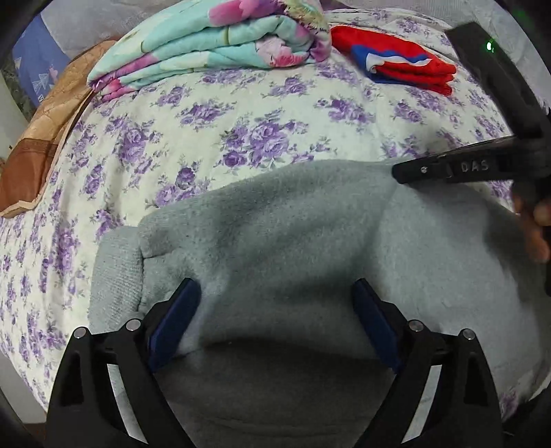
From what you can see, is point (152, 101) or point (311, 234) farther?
point (152, 101)

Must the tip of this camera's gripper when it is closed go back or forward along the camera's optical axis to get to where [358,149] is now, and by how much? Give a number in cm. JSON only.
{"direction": "forward", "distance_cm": 3.3}

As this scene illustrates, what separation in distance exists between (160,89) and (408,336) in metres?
0.369

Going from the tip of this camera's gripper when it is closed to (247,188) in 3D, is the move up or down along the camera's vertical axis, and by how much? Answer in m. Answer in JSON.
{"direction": "up", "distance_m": 0.056}

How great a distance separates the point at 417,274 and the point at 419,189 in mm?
68

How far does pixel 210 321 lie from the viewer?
0.103 metres

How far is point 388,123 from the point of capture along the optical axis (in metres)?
0.188

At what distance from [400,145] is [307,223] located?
5.80 inches

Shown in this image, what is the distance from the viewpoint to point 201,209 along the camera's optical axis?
110mm

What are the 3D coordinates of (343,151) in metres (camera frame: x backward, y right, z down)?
(-0.163, 0.059, -0.063)

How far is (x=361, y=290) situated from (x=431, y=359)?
55 mm

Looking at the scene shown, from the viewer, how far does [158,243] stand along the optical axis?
0.343 ft

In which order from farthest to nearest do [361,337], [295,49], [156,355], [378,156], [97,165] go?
[295,49] > [97,165] > [378,156] > [361,337] > [156,355]

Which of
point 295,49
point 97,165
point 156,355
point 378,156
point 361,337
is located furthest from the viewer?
point 295,49

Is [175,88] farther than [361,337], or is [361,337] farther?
[175,88]

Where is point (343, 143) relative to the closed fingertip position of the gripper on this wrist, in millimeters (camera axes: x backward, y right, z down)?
(-35, 61, -106)

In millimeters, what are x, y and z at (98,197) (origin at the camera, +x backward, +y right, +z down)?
(-167, -186, -31)

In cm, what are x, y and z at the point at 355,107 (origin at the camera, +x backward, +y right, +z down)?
(-18.9, 8.8, -12.8)

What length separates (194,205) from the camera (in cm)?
11.0

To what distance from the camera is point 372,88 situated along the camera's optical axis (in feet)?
0.711

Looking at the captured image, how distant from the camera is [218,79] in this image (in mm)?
230

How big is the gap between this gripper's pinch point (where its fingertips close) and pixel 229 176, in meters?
0.090

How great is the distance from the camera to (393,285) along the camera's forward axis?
0.363 ft

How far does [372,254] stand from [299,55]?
26.6 centimetres

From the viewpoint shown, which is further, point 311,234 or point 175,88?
point 175,88

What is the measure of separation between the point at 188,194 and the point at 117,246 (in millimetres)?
75

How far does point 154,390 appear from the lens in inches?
1.58
